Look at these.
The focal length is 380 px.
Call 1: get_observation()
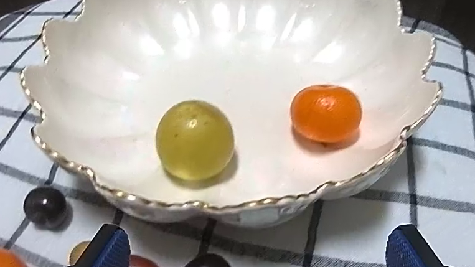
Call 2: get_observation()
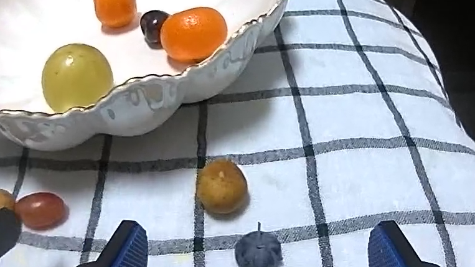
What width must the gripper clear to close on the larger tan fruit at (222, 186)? 2.5 cm
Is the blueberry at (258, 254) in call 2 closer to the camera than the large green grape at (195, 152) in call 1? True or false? true
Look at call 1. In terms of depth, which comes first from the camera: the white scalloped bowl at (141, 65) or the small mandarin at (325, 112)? the small mandarin
